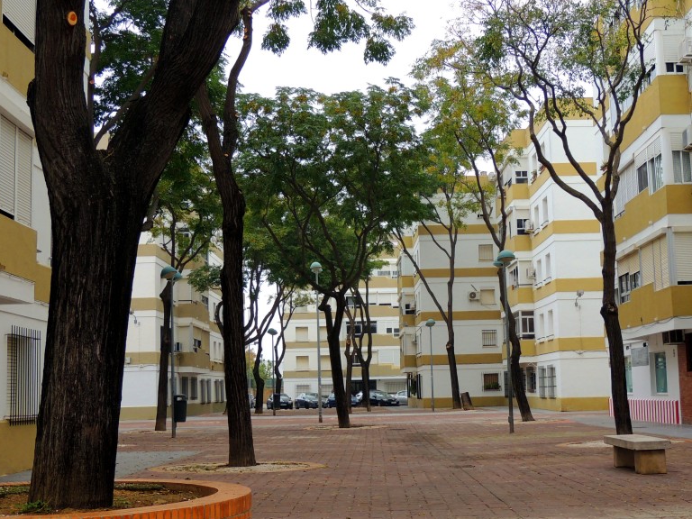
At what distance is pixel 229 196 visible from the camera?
1701 centimetres

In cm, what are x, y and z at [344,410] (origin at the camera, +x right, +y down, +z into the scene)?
(-4, 488, 3264)

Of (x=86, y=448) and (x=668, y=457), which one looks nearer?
(x=86, y=448)

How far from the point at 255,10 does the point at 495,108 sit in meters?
13.7

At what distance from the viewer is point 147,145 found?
327 inches

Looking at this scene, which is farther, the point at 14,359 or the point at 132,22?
the point at 132,22

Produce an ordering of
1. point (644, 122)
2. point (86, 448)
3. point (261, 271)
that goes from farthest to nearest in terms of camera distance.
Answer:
1. point (261, 271)
2. point (644, 122)
3. point (86, 448)

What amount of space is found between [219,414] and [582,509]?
55.9 metres

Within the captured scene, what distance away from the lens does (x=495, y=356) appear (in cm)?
6345

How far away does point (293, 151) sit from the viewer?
1151 inches

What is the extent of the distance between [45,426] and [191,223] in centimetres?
2712

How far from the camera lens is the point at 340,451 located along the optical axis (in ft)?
73.0

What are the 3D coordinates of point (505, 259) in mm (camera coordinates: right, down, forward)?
(4219, 12, 26580)

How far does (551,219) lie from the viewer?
1952 inches

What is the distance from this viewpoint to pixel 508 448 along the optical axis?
22.0 metres

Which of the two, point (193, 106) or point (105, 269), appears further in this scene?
point (193, 106)

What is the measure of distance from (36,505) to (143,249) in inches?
1930

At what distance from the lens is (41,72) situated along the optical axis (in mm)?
7963

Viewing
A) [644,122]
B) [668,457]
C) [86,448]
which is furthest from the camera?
[644,122]

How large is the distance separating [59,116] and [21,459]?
12.5 metres

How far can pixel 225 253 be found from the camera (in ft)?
55.3

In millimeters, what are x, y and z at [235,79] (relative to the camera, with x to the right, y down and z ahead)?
(-1986, -3236, 18162)

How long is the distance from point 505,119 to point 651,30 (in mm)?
5190
